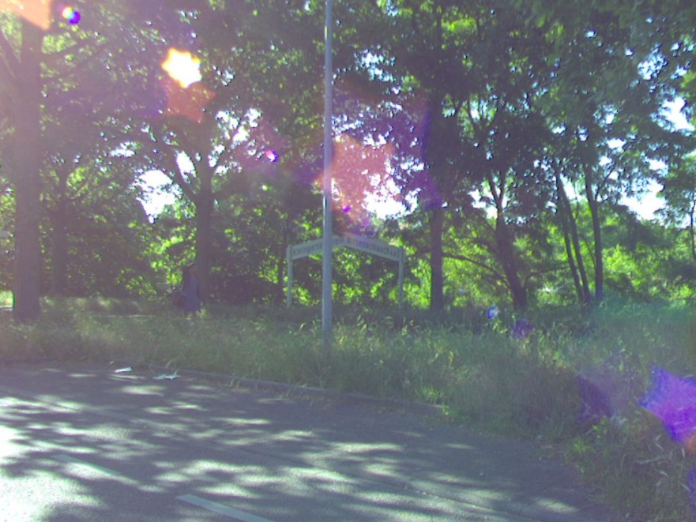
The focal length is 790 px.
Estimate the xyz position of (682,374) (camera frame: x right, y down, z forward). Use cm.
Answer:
(264, 87, 600)

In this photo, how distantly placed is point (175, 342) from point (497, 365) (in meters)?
6.57

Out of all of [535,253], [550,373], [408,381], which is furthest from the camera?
[535,253]

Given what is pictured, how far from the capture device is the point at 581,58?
5287mm

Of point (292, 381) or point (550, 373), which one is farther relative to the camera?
point (292, 381)

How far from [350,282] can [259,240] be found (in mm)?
4825

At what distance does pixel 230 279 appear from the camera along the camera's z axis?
2741cm

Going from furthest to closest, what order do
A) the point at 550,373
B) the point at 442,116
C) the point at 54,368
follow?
the point at 442,116 > the point at 54,368 > the point at 550,373

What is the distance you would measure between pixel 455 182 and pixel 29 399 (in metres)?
7.94

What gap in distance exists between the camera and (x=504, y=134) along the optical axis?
674 inches

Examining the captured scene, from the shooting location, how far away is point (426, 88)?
15.0 meters

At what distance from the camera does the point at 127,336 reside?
14.1 metres

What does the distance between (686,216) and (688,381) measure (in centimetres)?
1878

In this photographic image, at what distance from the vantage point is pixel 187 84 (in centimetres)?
1636

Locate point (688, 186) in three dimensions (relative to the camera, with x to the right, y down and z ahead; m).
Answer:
(9.12, -1.93, 20.34)

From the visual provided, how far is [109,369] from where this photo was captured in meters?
12.6

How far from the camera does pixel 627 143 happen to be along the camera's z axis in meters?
22.3

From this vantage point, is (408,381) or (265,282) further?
(265,282)

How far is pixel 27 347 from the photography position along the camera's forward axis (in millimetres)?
13563

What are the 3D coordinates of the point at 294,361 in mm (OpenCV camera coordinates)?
(-686, 1296, 10608)

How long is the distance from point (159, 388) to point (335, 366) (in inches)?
96.7

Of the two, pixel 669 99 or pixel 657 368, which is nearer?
pixel 657 368

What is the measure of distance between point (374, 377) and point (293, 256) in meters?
15.4
